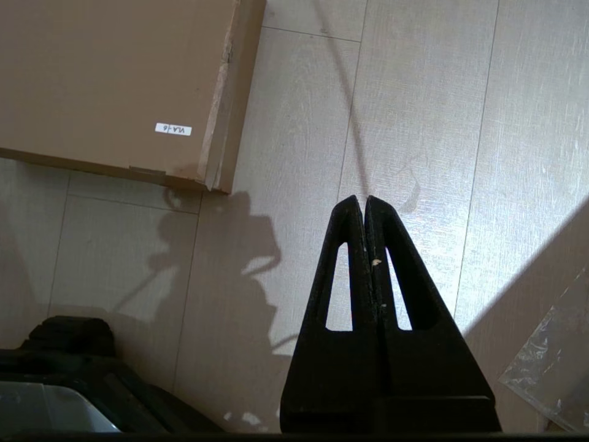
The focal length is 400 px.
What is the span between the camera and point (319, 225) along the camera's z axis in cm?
61.1

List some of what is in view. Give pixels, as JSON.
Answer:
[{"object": "shoebox", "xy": [82, 85]}]

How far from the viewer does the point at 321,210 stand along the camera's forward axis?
2.009 ft

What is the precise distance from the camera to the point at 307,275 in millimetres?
603

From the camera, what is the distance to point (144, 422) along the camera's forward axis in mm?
400

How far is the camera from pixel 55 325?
1.928 feet
